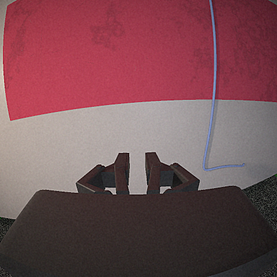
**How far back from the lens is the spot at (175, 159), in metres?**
0.27 metres

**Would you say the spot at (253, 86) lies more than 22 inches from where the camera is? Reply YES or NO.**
NO

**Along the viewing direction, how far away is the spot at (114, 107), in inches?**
9 inches

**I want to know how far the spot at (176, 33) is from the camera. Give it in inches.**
8 inches

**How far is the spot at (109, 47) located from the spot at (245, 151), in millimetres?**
333 millimetres

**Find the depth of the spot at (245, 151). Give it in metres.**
0.27 metres

